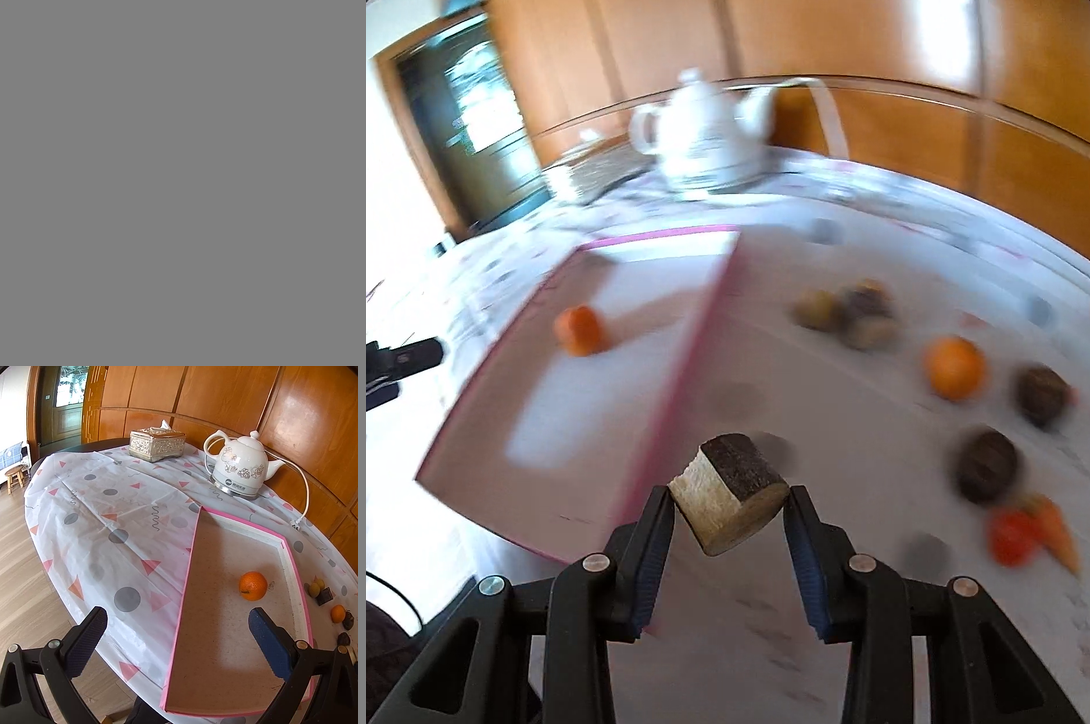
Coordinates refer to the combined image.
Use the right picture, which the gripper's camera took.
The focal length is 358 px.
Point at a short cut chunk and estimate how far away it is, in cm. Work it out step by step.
Pixel: (736, 476)
Opposite edges: (685, 523), (765, 460)
Size in the image = sqrt((765 - 685)^2 + (523 - 460)^2) = 102 px
Real size ≈ 3.0 cm
Distance = focal length * real size / size in the image = 358 * 3.0 / 102 = 10.5 cm
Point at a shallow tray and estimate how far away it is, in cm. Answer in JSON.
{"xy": [678, 389], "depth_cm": 20.1}
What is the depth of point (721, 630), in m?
0.137
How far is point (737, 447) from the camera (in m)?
0.107
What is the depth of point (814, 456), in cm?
18.5
